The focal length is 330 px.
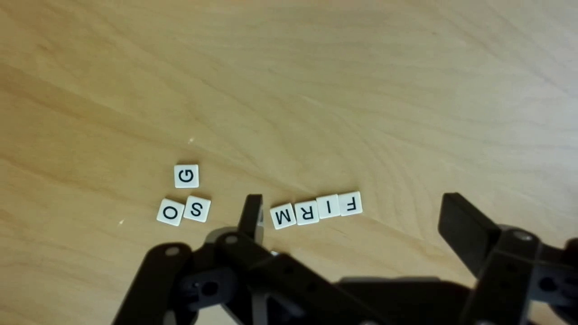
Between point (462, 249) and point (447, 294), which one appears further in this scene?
point (462, 249)

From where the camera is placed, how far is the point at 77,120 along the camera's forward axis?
0.262m

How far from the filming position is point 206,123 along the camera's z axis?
0.882 feet

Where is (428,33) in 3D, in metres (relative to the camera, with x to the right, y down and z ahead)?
(0.112, -0.107, 0.270)

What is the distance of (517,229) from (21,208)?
33.7 cm

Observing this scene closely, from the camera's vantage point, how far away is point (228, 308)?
0.376 ft

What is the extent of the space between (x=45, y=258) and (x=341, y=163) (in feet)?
0.852

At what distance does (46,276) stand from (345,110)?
0.941 feet

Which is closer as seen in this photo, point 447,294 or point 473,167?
point 447,294

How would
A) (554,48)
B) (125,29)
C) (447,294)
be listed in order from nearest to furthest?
1. (447,294)
2. (125,29)
3. (554,48)

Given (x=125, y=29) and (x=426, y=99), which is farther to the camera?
(x=426, y=99)

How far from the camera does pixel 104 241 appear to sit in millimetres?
277

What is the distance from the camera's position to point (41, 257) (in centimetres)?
27.6

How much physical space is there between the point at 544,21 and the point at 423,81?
0.360 feet

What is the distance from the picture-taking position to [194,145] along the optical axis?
271mm

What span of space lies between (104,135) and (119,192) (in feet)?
0.157

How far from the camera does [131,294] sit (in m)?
0.088

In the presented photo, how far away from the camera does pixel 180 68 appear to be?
10.30 inches

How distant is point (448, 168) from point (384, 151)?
0.191ft

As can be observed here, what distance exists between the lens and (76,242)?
0.276 m

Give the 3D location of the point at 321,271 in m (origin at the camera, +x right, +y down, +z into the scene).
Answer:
(0.027, 0.094, 0.292)

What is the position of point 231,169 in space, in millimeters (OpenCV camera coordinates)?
(-50, 4, 275)

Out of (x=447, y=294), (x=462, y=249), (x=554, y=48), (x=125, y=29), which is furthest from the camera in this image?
(x=554, y=48)
